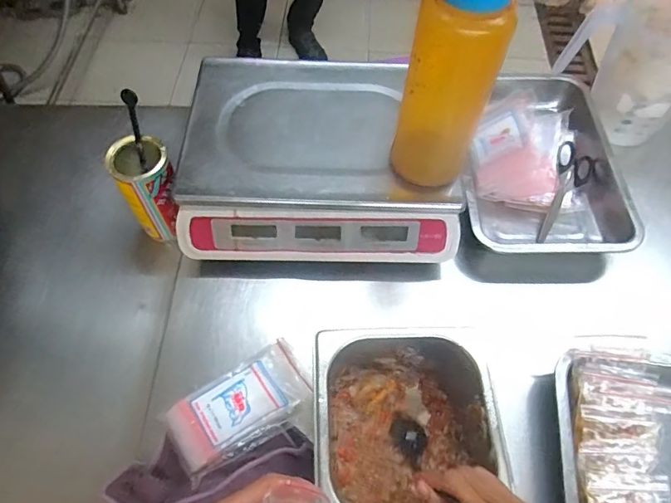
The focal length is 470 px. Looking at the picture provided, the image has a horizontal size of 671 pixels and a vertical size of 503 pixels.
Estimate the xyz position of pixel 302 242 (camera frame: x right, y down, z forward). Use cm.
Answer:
(-3.8, -1.0, 55.5)

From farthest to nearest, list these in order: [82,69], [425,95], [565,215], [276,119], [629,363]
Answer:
[82,69], [565,215], [276,119], [629,363], [425,95]

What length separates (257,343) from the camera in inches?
21.40

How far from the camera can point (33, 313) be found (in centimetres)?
61.5

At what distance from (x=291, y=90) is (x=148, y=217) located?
0.804 ft

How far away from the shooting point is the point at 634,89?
0.608 meters

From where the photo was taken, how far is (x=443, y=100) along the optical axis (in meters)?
0.439

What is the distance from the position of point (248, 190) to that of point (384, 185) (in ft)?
0.501

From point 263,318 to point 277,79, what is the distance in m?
0.296

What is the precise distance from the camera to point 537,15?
2029 millimetres

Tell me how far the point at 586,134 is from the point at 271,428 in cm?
57.1

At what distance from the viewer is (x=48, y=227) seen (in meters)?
0.688

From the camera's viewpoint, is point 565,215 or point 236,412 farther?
point 565,215

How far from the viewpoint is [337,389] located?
47.9 cm

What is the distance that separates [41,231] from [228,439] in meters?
0.442

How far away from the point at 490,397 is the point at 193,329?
0.328 m

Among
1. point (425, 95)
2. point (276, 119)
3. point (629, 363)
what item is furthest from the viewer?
point (276, 119)

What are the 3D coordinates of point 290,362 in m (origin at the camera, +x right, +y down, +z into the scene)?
(-0.050, 0.122, 0.521)

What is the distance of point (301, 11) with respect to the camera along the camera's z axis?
1939mm

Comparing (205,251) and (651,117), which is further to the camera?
(651,117)

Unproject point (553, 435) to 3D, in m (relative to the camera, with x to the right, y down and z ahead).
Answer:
(0.218, 0.184, 0.476)

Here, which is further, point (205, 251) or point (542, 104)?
point (542, 104)

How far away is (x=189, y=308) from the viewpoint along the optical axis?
21.97 inches
